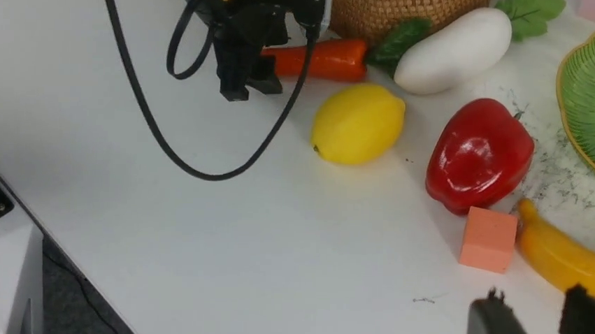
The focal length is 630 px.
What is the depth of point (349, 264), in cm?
52.3
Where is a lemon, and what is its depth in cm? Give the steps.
Location: (359, 119)
Edges: (314, 117), (401, 130)
Apparent size = √((401 - 314)² + (130 - 117)²) = 88 px
Physical size ≈ 7.8 cm
Distance from the camera = focal length × physical size / apparent size = 630 × 7.8 / 88 = 55.8 cm
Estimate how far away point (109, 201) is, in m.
0.586
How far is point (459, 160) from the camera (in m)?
0.507
